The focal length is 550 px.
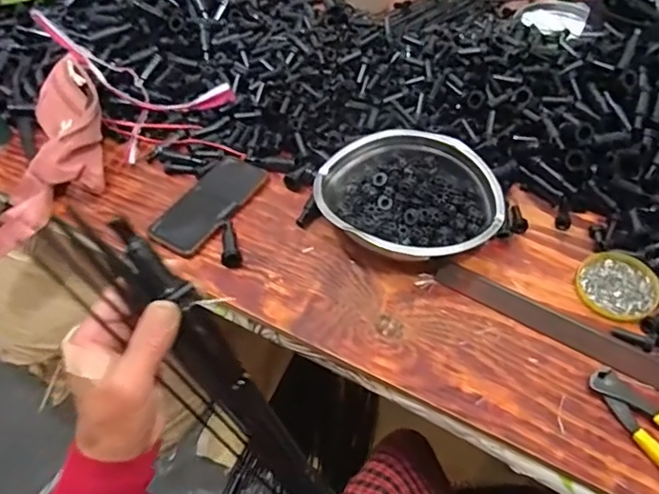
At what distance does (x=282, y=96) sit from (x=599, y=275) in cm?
48.2

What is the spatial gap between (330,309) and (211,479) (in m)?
0.883

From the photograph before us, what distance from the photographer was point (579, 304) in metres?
0.593

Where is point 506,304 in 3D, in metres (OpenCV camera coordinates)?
(0.197, 0.064, 0.604)

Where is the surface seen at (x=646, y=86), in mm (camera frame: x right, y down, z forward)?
(406, -205, 688)

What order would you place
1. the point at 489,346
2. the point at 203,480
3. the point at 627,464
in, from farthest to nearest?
the point at 203,480
the point at 489,346
the point at 627,464

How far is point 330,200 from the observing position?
2.254ft

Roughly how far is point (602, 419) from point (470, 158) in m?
0.326

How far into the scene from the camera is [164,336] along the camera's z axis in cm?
36.3

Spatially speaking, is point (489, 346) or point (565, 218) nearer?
point (489, 346)

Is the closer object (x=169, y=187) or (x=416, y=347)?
(x=416, y=347)

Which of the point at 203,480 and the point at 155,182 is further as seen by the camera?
the point at 203,480

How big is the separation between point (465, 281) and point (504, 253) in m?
0.071

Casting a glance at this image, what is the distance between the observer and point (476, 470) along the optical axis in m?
1.168

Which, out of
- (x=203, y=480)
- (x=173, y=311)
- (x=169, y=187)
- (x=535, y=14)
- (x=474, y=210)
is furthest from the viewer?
(x=203, y=480)

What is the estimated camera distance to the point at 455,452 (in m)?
1.208

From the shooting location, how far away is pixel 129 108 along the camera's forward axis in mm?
865

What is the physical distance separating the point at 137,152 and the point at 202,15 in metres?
0.285

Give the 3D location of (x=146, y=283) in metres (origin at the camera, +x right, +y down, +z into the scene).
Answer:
(-0.119, 0.024, 0.363)

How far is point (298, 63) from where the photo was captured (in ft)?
2.647

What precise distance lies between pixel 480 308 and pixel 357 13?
659 mm

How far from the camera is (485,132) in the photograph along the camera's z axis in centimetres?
71.6

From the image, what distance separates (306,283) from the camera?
2.114 ft
